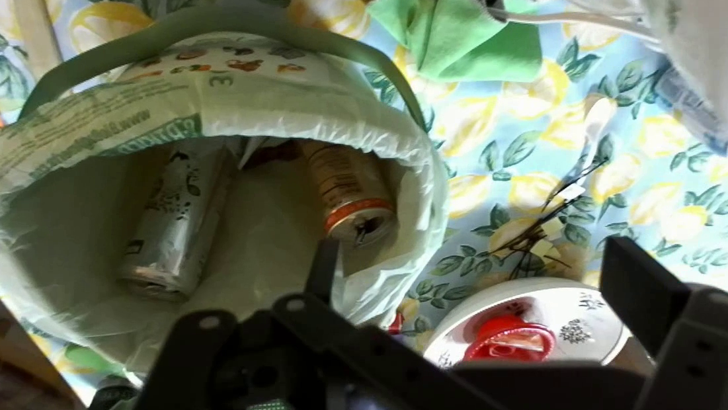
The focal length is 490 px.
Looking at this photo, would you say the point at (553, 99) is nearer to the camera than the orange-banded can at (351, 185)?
Nope
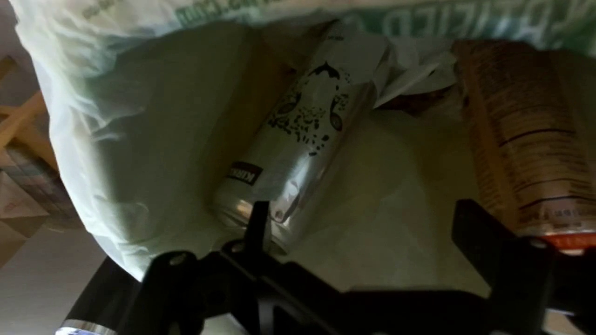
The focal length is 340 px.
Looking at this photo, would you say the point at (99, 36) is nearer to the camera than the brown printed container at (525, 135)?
Yep
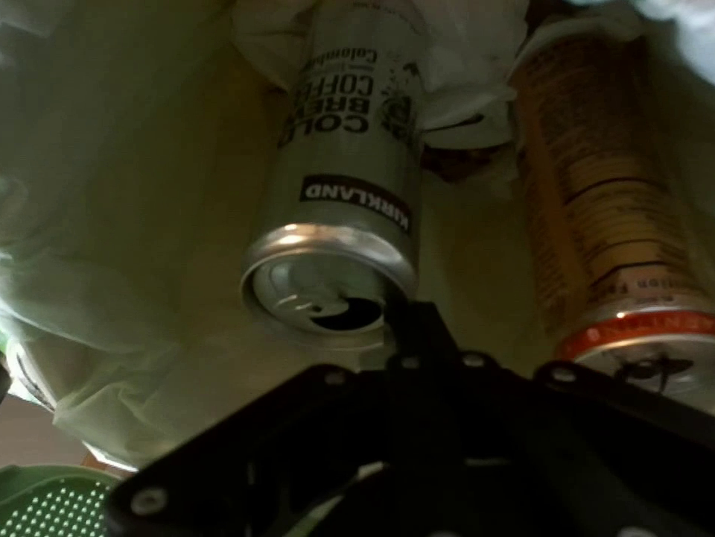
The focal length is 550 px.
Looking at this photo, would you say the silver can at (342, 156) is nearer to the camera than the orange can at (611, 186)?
Yep
